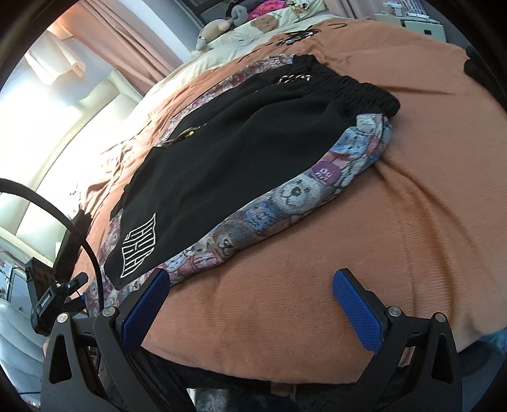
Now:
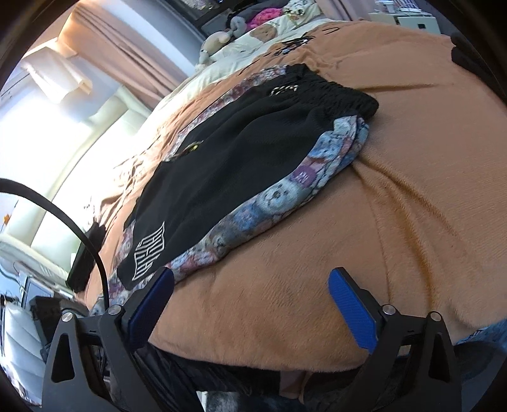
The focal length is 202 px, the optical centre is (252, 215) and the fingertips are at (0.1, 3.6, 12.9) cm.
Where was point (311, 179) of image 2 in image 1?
[335, 176]
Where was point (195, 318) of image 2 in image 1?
[196, 325]
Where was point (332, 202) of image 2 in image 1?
[354, 204]
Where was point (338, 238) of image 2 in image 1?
[362, 244]
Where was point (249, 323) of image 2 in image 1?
[261, 335]
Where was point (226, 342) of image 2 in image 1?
[235, 354]
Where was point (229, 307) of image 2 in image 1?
[237, 316]
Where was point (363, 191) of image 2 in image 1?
[387, 194]
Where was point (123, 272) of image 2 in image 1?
[110, 267]
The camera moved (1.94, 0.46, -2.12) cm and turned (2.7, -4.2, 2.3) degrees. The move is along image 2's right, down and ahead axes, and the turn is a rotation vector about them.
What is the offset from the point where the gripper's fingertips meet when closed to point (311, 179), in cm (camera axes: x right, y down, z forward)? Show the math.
Match in image 1: (335, 176)
Lens distortion: small
Without the rotation = (335, 176) rotated by (-2.7, 4.2, -2.3) degrees = (351, 181)
Parallax in x = 351 - 311 = 40 px
Pixels from centre = 351 - 252 = 99 px
Depth = (focal length * move right - pixels from centre * move ahead) / parallax = (202 * 1.94 - 99 * (-2.12)) / 40 = (391.88 - (-209.88)) / 40 = 601.76 / 40 = 15.0 cm
Right of the camera: about 4.6 cm
Down from the camera: about -2.8 cm
Offset = (right, down, depth) - fingertips = (4.6, -2.8, 15.0) - (0.1, 3.6, 12.9) = (4.5, -6.4, 2.1) cm
Between the fingers? no
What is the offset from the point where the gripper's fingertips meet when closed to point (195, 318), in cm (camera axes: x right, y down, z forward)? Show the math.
Match in image 1: (196, 325)
Lens distortion: significant, but it mostly cancels in the depth
Without the rotation = (196, 325) rotated by (-2.7, 4.2, -2.3) degrees = (215, 338)
Parallax in x = 215 - 195 = 20 px
Pixels from centre = 215 - 252 = -37 px
Depth = (focal length * move right - pixels from centre * move ahead) / parallax = (202 * 1.94 - (-37) * (-2.12)) / 20 = (391.88 - 78.44) / 20 = 313.44 / 20 = 15.7 cm
Right of the camera: about -4.9 cm
Down from the camera: about 9.0 cm
Offset = (right, down, depth) - fingertips = (-4.9, 9.0, 15.7) - (0.1, 3.6, 12.9) = (-5.0, 5.4, 2.8) cm
Between the fingers? no
